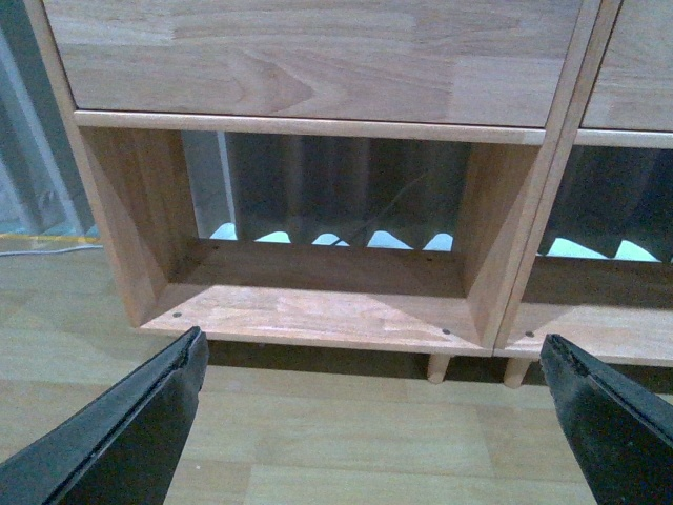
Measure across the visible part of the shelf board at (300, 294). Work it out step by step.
True size ≈ 53.9 cm
Endpoints: (167, 287), (466, 304)
Apparent size = √((466 - 167)² + (304 - 287)²) = 299 px
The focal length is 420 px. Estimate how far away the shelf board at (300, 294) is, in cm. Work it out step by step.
Distance from the camera = focal length × true size / apparent size = 420 × 53.9 / 299 = 75.7 cm
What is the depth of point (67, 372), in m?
0.742
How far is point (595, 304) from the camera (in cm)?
73.7
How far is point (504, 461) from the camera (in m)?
0.634
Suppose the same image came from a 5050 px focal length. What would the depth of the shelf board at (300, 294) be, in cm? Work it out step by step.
Distance from the camera = focal length × true size / apparent size = 5050 × 53.9 / 299 = 910.4 cm
